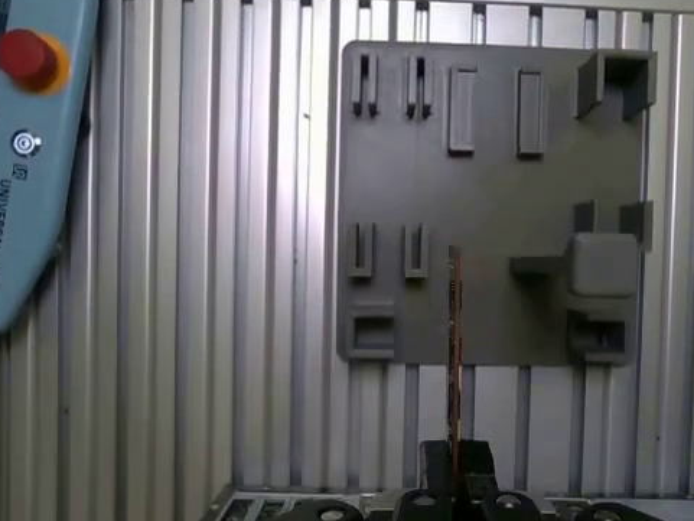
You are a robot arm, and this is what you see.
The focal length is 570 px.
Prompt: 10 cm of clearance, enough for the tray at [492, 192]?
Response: No.

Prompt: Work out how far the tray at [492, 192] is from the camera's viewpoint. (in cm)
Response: Approx. 38.7 cm.

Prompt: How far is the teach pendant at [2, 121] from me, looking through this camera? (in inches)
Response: Approx. 13.6 in.

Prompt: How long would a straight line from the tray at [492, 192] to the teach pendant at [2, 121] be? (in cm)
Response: Approx. 31.2 cm.

